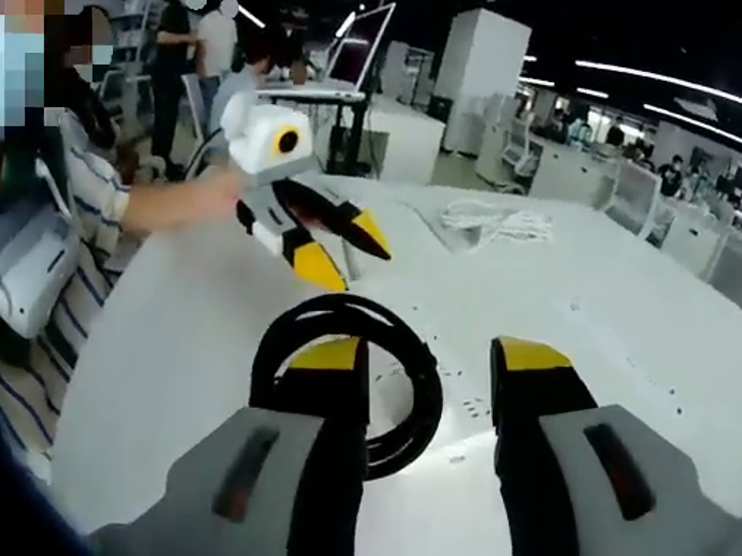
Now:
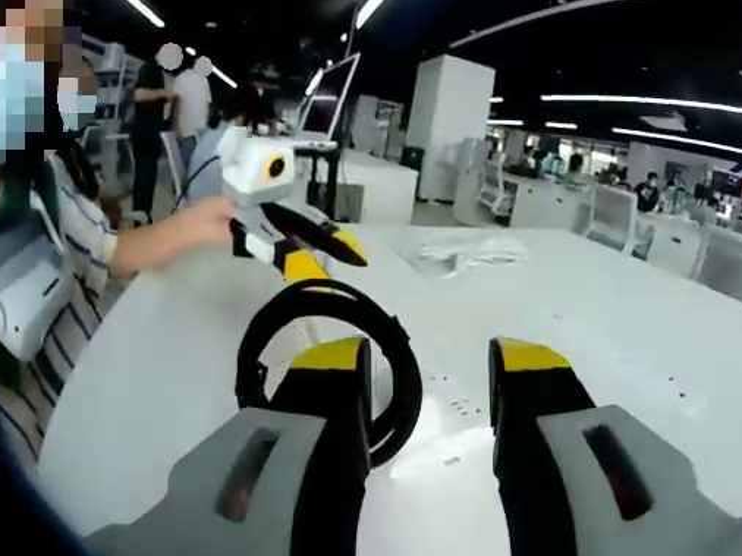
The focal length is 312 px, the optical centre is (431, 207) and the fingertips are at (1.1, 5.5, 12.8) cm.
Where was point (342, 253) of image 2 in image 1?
[362, 241]
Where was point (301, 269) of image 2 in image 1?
[312, 266]
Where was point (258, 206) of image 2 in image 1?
[268, 185]
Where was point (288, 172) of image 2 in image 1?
[302, 145]
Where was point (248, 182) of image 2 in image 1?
[254, 160]
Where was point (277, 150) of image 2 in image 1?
[290, 121]
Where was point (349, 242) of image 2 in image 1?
[371, 230]
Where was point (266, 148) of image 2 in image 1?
[276, 120]
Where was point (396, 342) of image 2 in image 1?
[415, 354]
